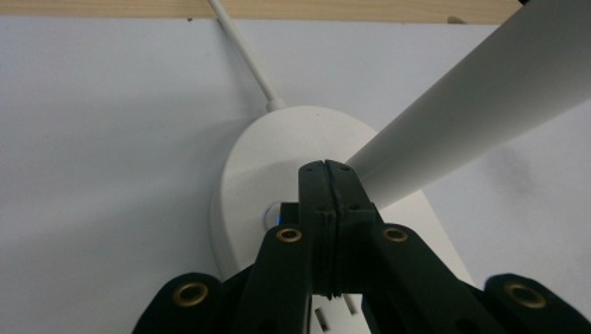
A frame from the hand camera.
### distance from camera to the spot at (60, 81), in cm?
About 13.5 cm.

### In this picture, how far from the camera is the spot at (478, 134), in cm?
About 6.7 cm.

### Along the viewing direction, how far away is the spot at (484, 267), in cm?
About 18.3 cm.

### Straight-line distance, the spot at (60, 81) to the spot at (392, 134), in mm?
About 146 mm.

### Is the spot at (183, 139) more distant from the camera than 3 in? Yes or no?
Yes.

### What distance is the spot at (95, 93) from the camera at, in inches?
About 5.5 in.

